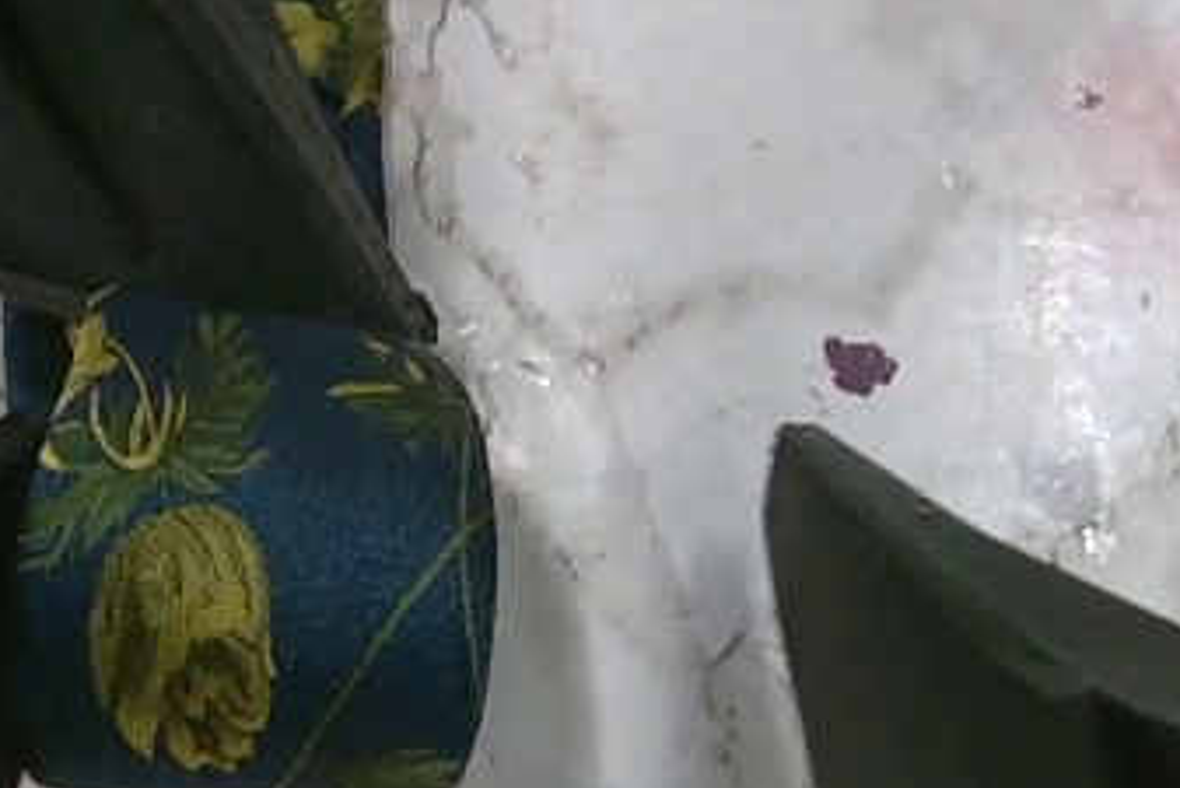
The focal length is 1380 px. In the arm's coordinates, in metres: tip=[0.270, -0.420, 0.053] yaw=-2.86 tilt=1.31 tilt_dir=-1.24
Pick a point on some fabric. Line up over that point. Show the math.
Fabric: at (260, 537)
Going straight down, the gripper lands at: (416, 462)
Offset right in the picture ≈ -0.012 m
Offset up in the picture ≈ -0.011 m
Picture right, in the arm's axes = (cos(yaw), sin(yaw)) = (cos(-2.86), sin(-2.86)) = (-0.961, -0.278)
Picture up, in the arm's axes = (-sin(yaw), cos(yaw)) = (0.278, -0.961)
Move = offset right · picture right + offset up · picture up = -0.012 · (-0.961, -0.278) + (-0.011) · (0.278, -0.961) = (0.008, 0.014) m
New position = tip + move = (0.270, -0.420) + (0.008, 0.014) = (0.278, -0.406) m
Distance to move = √(0.008² + 0.014²) = 0.016 m
Lined up to begin with (within 0.02 m)? 0.016 < 0.02, so yes
